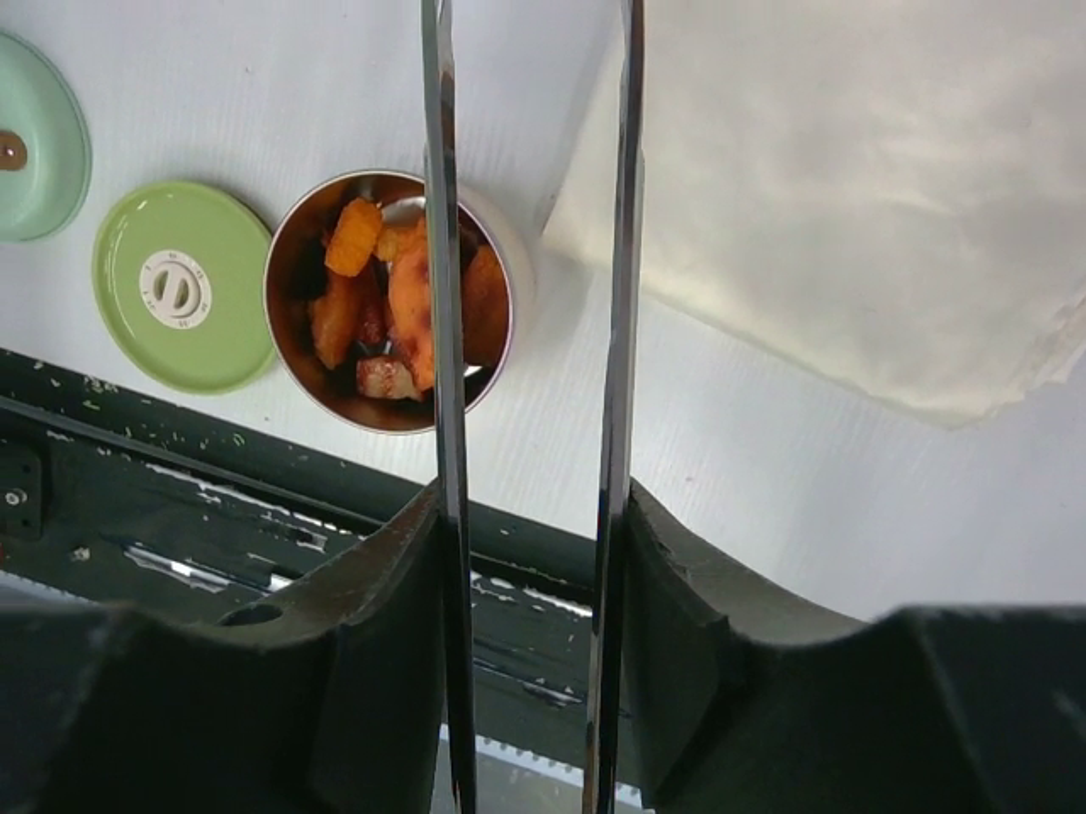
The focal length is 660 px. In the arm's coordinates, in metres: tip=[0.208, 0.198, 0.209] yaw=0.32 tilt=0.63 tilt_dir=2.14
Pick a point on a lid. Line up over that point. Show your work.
Lid: at (179, 250)
Spot straight below the gripper: (608, 336)
Offset right in the picture ≈ -0.229 m
Offset up in the picture ≈ 0.043 m
Picture right, in the arm's axes = (cos(yaw), sin(yaw)) = (cos(0.32), sin(0.32)) = (0.949, 0.315)
Picture up, in the arm's axes = (-sin(yaw), cos(yaw)) = (-0.315, 0.949)
Move = offset right × picture right + offset up × picture up = -0.229 × (0.949, 0.315) + 0.043 × (-0.315, 0.949) = (-0.231, -0.031) m
Target = tip + move = (0.208, 0.198) + (-0.231, -0.031) = (-0.023, 0.167) m
Length of the move = √((-0.231)² + (-0.031)²) = 0.233 m
Lined up before moving (within 0.02 m)? 0.233 ≥ 0.02, so no
